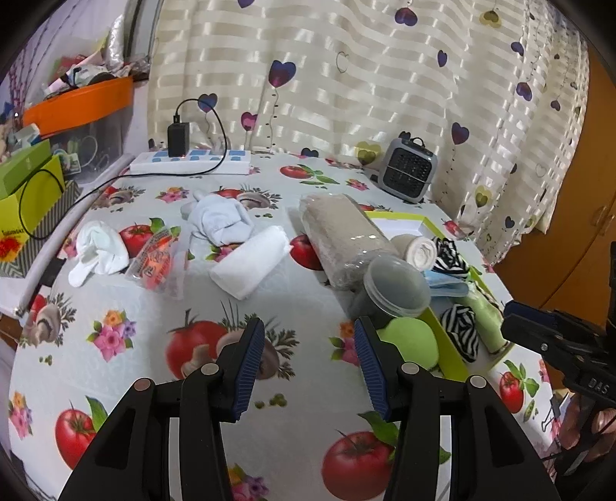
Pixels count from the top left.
Looking at this photo, what's the depth of the surface at (345, 338)?
Answer:
Around 22.7cm.
Need depth of the surface at (208, 167) from the camera.
Answer:
The depth is 40.0cm.
Give the 3D distance separating the surface at (345, 338) and the surface at (226, 306).
Answer:
That's roughly 12.2cm.
Which is closest to the camera between the surface at (260, 268) and the surface at (218, 170)?
Answer:
That would be the surface at (260, 268).
Tell me the distance from the viewpoint to the surface at (482, 315).
Answer:
Roughly 24.7cm from the viewpoint.
How far does the surface at (226, 306) lie from the point of view of this shot?
Answer:
22.3cm or so.
Along the viewing direction, how far away is the surface at (479, 214)?
Answer:
It's about 66.1cm away.
